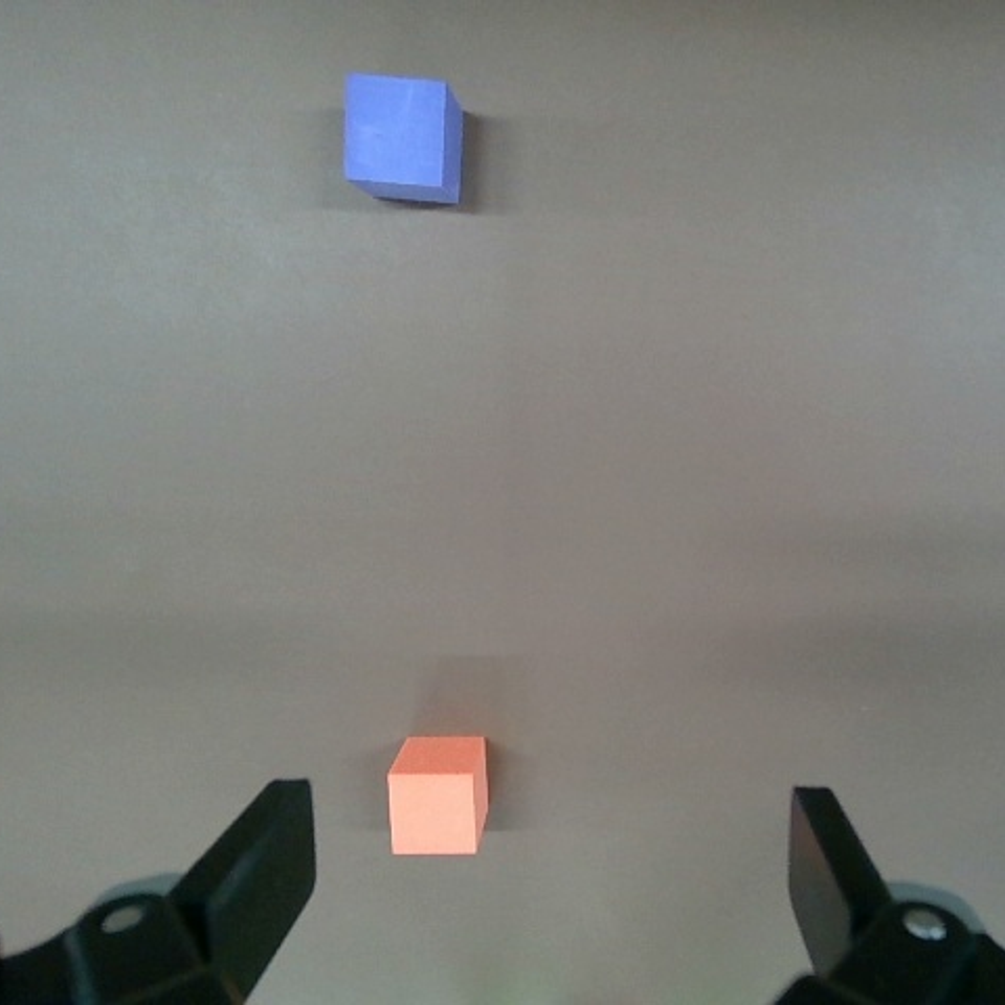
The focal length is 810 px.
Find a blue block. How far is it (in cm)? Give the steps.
Position in the image: (405, 124)
Edge pixels: (346, 136), (461, 141)
Size in the image = sqrt((461 - 346)^2 + (141 - 136)^2) = 115 px
Physical size: about 6.9 cm
Depth = focal length * physical size / size in the image = 810 * 6.9 / 115 = 48.6 cm
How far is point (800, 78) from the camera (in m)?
0.536
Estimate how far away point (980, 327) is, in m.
0.570
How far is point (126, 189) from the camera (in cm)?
54.1
